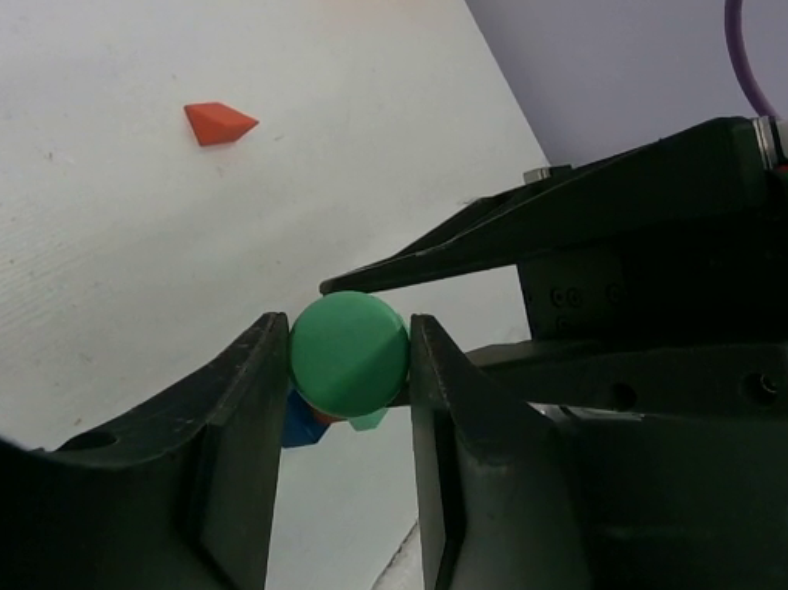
> What's the grasp width for the red block at (217, 122) (centimeters)?
2.6 cm or so.
> Give the true size of the red block at (217, 122) along its longest axis. (in centimeters)
It measures roughly 3.8 cm.
